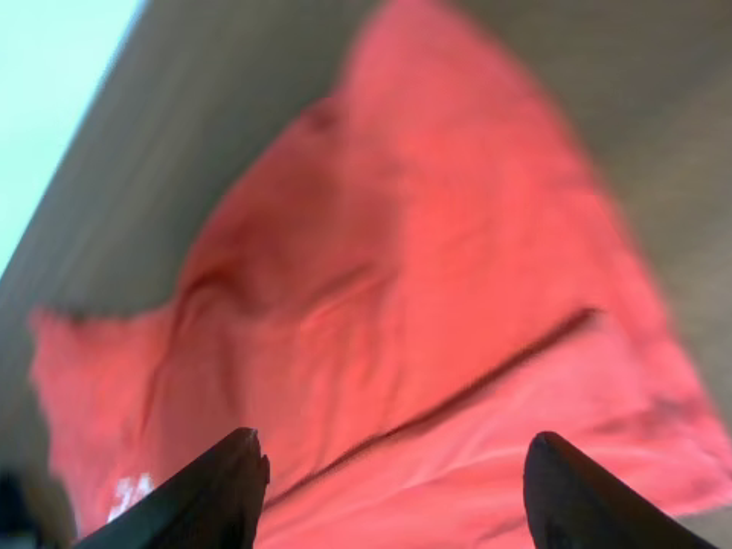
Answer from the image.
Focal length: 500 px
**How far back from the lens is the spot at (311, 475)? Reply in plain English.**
Close to 0.401 metres.

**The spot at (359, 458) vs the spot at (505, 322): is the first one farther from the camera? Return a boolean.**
True

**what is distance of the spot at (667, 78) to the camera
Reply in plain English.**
Around 0.251 metres.

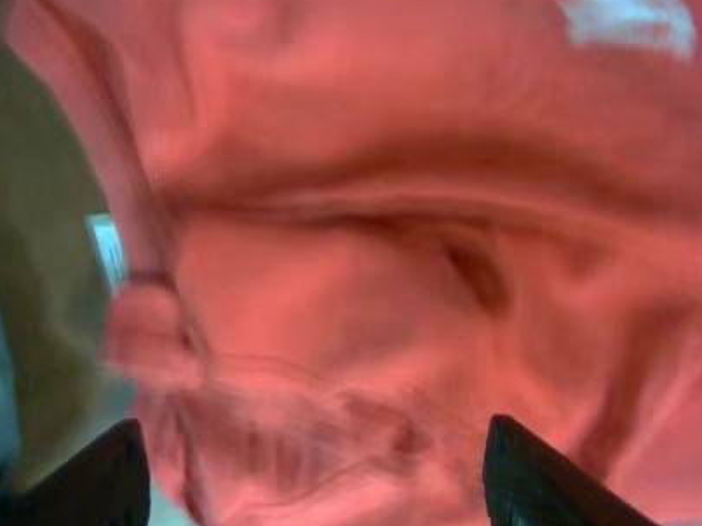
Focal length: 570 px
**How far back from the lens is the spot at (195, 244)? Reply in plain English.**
Close to 0.190 metres.

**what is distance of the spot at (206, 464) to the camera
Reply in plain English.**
Around 0.231 metres.

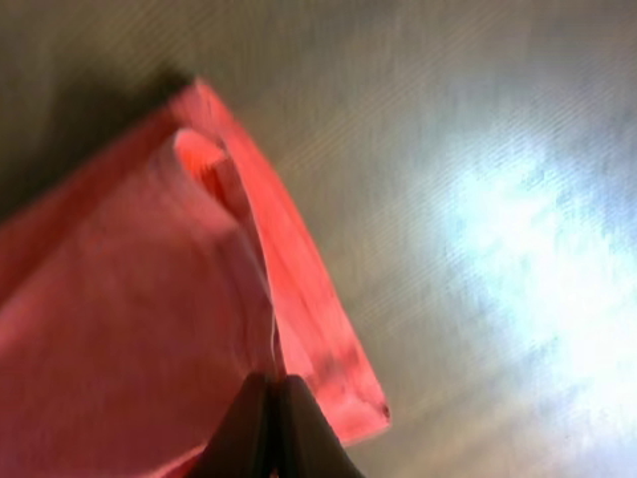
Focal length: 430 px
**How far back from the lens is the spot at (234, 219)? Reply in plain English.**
Close to 0.190 metres.

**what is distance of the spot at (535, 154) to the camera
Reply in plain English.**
Around 0.214 metres.

